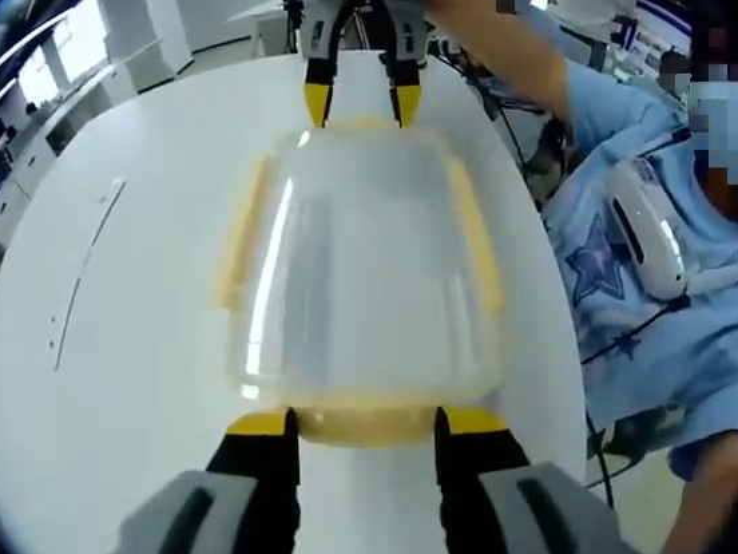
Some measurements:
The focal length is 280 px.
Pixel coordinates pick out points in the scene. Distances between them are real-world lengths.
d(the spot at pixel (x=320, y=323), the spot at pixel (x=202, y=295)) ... 11.1 cm
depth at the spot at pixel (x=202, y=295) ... 21.6 cm
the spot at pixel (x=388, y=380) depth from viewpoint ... 18.9 cm
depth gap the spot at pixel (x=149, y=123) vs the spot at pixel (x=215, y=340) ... 18.2 cm
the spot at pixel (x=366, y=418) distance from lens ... 10.9 cm
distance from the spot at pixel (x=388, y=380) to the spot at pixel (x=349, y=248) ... 11.2 cm
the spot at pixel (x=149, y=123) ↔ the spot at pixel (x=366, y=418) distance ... 64.5 cm
